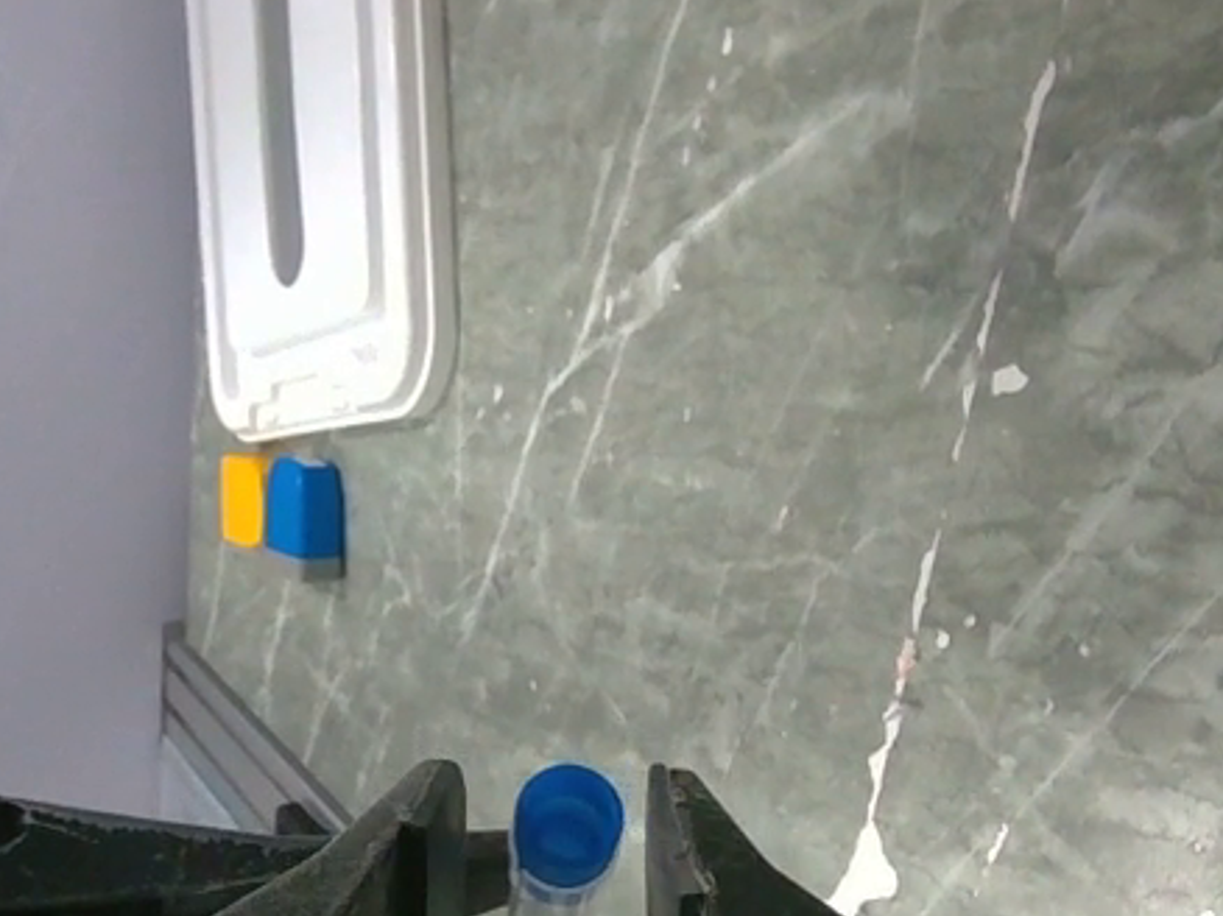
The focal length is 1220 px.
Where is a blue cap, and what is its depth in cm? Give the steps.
Location: (568, 802)
Opposite edges: (557, 887), (578, 766)
Size in pixels = sqrt((578 - 557)^2 + (887 - 766)^2) = 123 px
True size ≈ 1.5 cm
Distance from the camera = focal length * true size / size in pixels = 1220 * 1.5 / 123 = 14.9 cm
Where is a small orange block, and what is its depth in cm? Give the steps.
Location: (238, 467)
Opposite edges: (238, 544), (245, 453)
Size in pixels = sqrt((245 - 238)^2 + (544 - 453)^2) = 91 px
True size ≈ 4.4 cm
Distance from the camera = focal length * true size / size in pixels = 1220 * 4.4 / 91 = 59.0 cm
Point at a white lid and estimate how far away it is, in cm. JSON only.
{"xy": [322, 76], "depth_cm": 46.8}
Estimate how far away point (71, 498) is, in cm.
67.1
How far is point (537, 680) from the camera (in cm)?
41.9
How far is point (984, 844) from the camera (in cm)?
27.8
